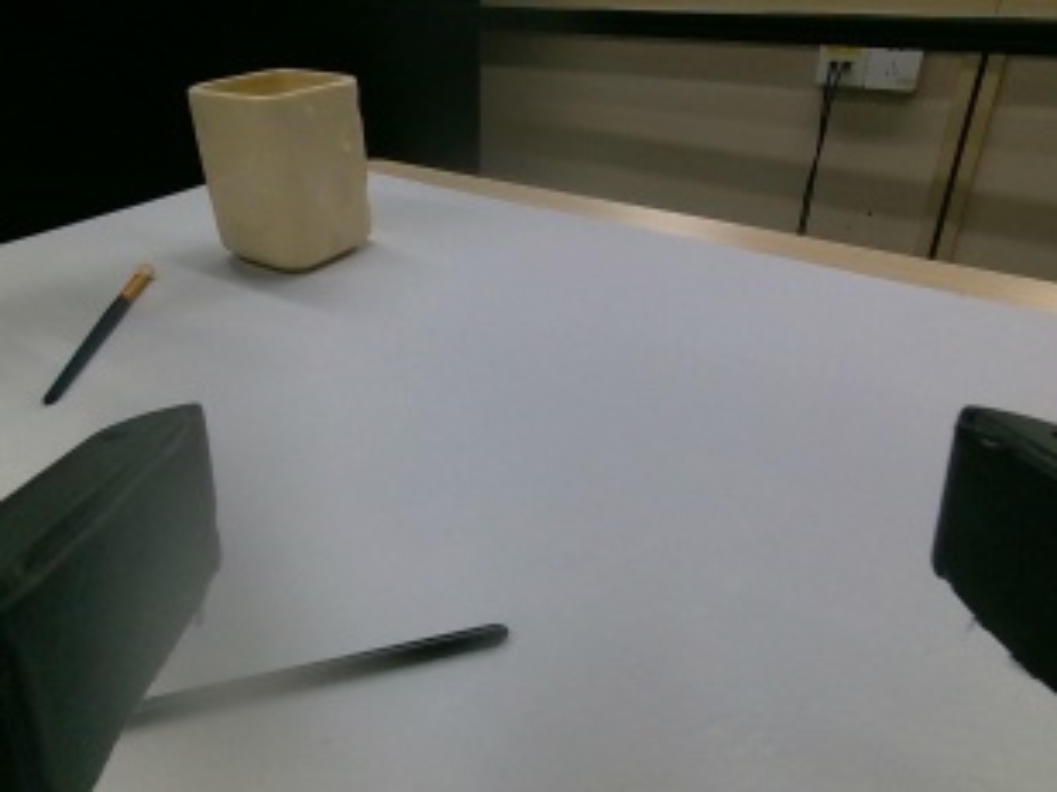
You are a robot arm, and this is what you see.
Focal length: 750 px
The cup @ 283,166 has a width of 10.1 centimeters.
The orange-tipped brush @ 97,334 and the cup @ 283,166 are 14.1 centimeters apart.
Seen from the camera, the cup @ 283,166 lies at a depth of 43.9 centimeters.
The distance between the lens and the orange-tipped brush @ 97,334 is 40.8 centimeters.
